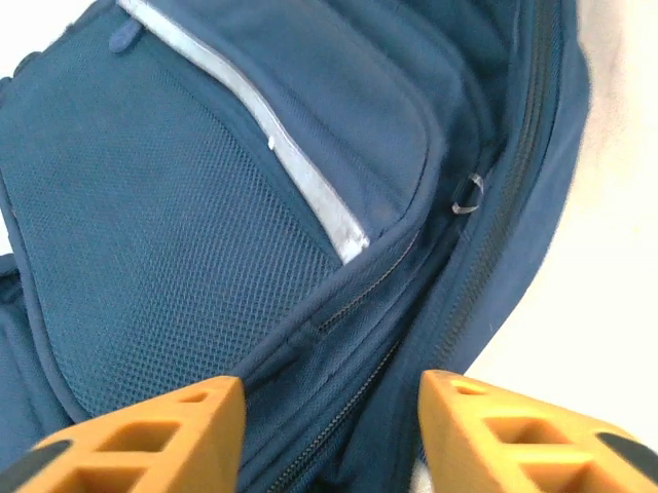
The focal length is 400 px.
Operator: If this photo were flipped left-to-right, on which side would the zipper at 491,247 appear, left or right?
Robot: left
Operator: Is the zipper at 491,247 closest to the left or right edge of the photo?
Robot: right
